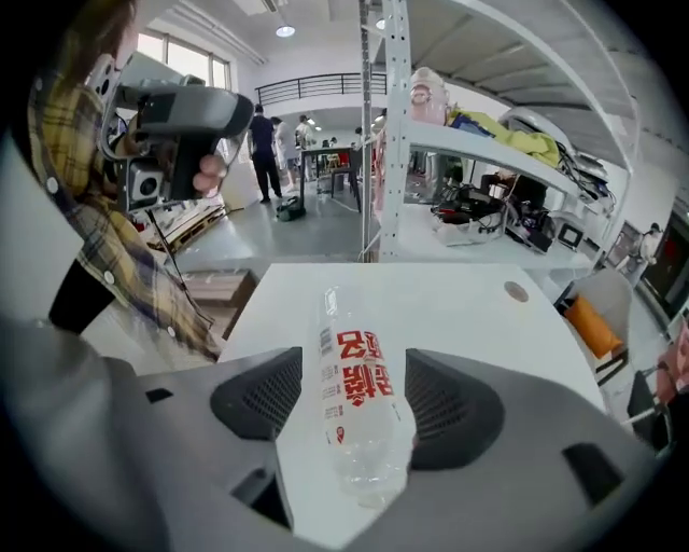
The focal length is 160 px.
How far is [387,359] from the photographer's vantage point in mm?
185

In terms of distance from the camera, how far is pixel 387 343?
201 millimetres

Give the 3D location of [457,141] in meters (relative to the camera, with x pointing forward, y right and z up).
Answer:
(0.276, 0.244, 0.294)

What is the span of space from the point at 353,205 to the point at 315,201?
59.2cm

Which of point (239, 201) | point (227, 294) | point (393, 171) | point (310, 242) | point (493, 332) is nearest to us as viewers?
point (493, 332)

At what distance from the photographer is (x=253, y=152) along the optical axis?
209.5cm

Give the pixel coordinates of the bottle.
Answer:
[354,387]

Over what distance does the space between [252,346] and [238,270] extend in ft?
4.199

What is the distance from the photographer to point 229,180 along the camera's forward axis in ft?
6.616

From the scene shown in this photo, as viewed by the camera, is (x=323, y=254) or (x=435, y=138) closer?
(x=435, y=138)

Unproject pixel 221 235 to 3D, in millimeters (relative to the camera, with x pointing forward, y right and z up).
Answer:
(1557, -1496, 387)

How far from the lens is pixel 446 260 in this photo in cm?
50.4

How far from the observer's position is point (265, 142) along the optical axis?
82.89 inches

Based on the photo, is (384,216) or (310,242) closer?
(384,216)

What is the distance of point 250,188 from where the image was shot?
7.802 ft

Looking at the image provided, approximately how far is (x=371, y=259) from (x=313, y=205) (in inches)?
55.12

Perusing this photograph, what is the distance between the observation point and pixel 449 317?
224 mm

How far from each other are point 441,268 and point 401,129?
31.0cm
